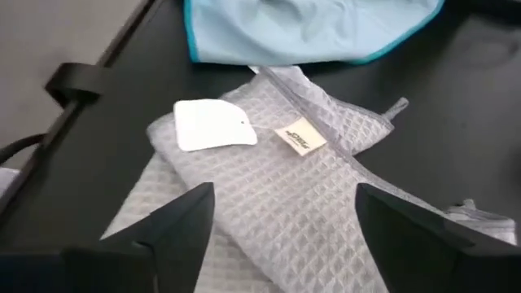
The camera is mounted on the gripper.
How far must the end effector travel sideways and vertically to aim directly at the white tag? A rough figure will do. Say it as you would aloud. Left: four centimetres, up: one centimetre.
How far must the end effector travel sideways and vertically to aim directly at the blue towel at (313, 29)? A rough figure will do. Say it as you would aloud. Right: four centimetres, up: seven centimetres.
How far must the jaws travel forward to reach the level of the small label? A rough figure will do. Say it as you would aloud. Seven centimetres.
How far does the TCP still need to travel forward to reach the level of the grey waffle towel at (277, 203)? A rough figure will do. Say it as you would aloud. Three centimetres.
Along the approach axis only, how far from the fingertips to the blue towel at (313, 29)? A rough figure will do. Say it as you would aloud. Eighteen centimetres.
